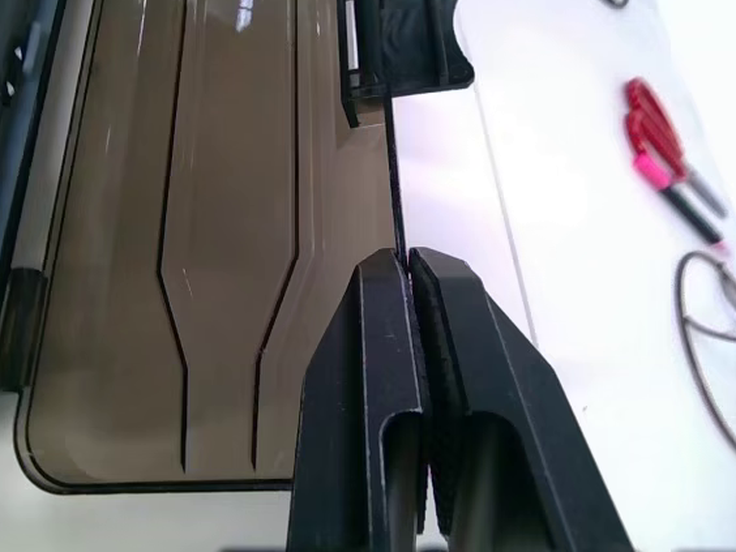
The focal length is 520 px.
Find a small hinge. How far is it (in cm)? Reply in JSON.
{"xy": [28, 283], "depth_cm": 13.0}
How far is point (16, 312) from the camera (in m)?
0.127
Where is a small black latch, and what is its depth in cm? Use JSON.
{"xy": [410, 55], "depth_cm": 12.6}
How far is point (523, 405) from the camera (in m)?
0.060
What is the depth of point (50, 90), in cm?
15.2
